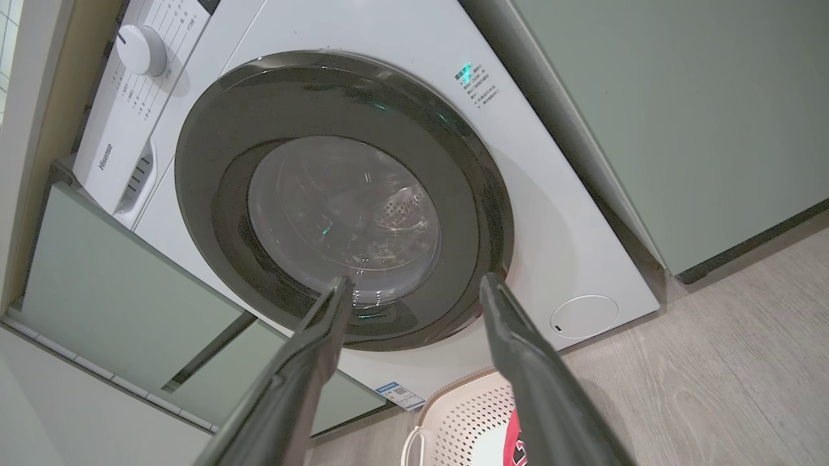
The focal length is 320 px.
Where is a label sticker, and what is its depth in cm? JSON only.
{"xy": [473, 79], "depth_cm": 35.5}
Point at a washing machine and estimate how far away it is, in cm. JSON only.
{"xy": [318, 146], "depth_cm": 42.5}
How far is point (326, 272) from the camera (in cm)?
57.2
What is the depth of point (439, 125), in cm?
34.4
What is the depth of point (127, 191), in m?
0.470
